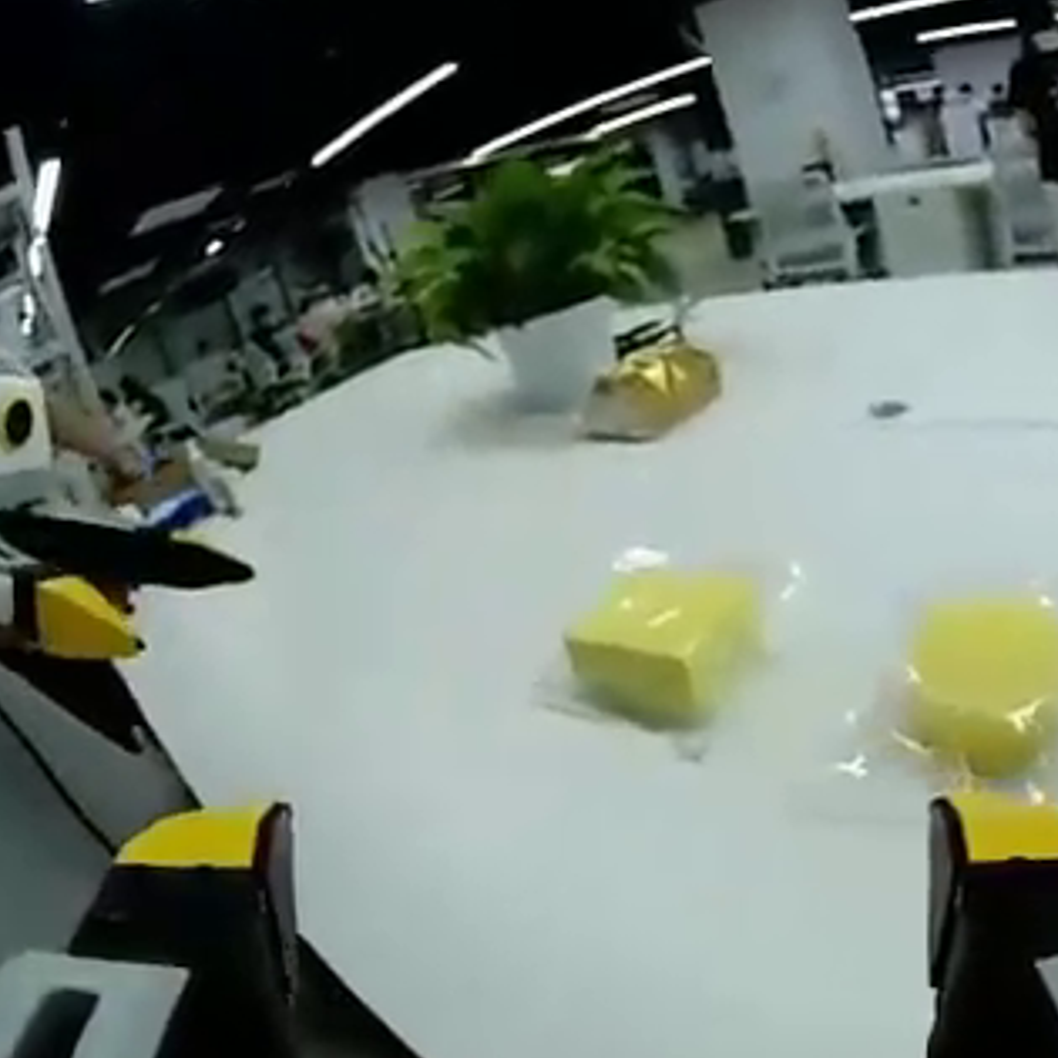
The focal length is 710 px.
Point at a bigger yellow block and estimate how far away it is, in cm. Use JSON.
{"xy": [666, 643], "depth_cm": 34.5}
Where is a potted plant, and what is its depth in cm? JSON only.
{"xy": [518, 267], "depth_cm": 79.8}
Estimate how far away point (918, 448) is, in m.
0.531
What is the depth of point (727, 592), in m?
0.371
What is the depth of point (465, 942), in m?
0.254
